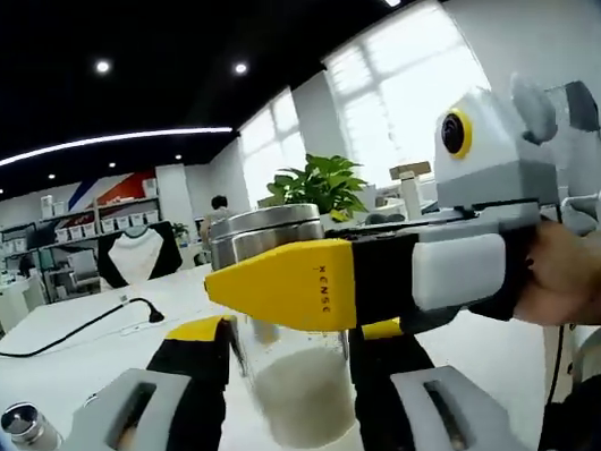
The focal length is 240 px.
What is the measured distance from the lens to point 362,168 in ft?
8.278

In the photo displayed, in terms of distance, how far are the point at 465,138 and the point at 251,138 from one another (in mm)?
4272

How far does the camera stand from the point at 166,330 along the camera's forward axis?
1.203 feet

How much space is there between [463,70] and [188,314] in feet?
8.259

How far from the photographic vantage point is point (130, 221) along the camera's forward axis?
3.927 m

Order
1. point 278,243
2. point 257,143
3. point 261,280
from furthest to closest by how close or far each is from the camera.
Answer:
point 257,143 → point 278,243 → point 261,280

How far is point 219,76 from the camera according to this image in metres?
2.708

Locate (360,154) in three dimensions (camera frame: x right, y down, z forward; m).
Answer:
(0.665, -0.778, 2.498)

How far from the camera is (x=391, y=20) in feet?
5.526

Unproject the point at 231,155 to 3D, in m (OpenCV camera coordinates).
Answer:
(-1.396, -1.417, 4.567)

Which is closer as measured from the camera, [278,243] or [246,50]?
[278,243]

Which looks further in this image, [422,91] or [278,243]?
[422,91]

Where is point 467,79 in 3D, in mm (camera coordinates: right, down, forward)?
(1518, -1260, 1424)

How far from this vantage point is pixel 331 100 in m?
2.548

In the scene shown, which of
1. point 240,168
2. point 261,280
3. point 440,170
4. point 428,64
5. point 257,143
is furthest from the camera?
point 240,168

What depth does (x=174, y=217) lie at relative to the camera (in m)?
4.515

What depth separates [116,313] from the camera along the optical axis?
0.465 m

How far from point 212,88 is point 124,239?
2939 mm

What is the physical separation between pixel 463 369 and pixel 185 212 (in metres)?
5.288

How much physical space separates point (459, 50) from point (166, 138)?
16.604 feet

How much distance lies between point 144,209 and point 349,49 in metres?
4.648

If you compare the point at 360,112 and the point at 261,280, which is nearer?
the point at 261,280

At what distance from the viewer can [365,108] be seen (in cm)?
230.0
